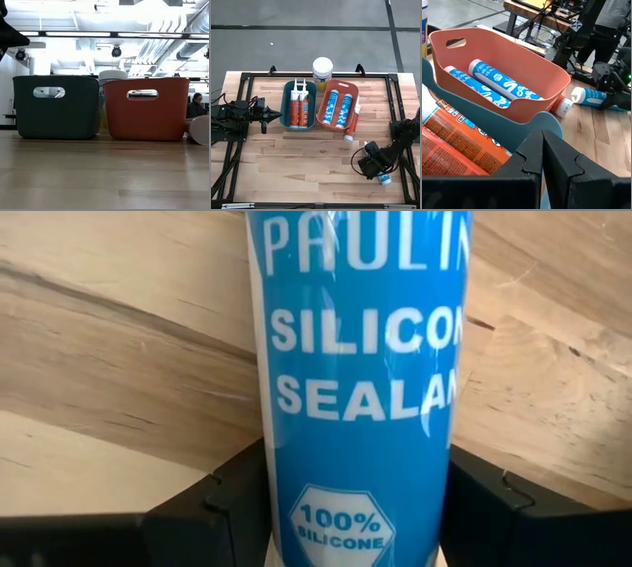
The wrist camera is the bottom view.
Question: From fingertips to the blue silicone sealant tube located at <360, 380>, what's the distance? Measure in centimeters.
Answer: 5.5 cm

